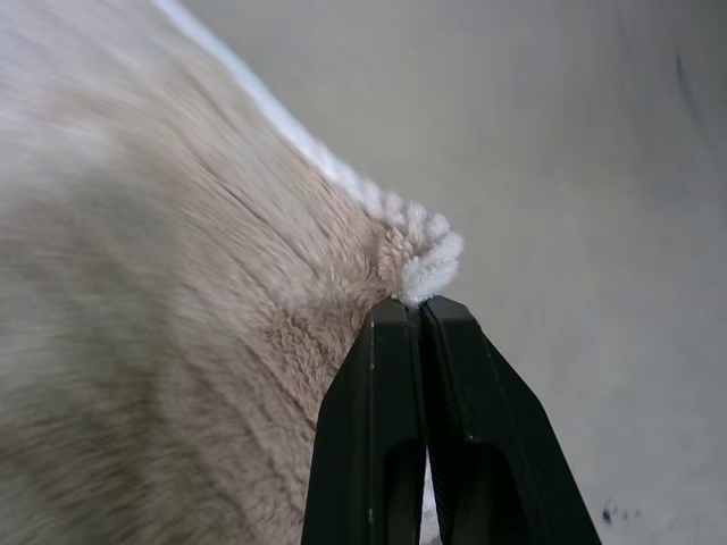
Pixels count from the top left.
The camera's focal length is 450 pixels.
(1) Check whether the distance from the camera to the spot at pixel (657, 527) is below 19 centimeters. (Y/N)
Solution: Y.
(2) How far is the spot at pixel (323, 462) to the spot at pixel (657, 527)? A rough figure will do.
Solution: About 14 centimeters.
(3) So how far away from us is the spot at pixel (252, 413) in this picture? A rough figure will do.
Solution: About 9 centimeters.
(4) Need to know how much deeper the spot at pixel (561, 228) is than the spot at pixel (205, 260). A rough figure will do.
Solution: About 6 centimeters.
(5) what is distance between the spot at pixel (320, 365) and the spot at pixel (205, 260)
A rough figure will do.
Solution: About 4 centimeters.
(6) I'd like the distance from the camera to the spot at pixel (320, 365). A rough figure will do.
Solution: About 9 centimeters.
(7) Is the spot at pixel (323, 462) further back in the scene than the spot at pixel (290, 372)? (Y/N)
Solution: N.
